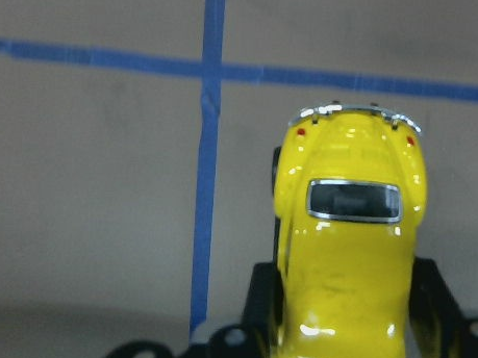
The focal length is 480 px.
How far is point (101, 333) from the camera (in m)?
0.300
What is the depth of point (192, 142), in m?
0.267
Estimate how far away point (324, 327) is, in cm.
11.5
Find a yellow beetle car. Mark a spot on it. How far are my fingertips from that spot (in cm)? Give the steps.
Where the fingertips would meet: at (342, 288), depth ≈ 16.0 cm
Yellow beetle car: at (348, 169), depth ≈ 14.1 cm
Ahead = object depth - fingertip depth = 14.1 - 16.0 = -1.9 cm
Right of the fingertips ≈ 0.0 cm
Down from the fingertips ≈ -4.2 cm
Distance = √(ahead² + right² + down²) = √((-1.9)² + 0.0² + (-4.2)²) = 4.6 cm
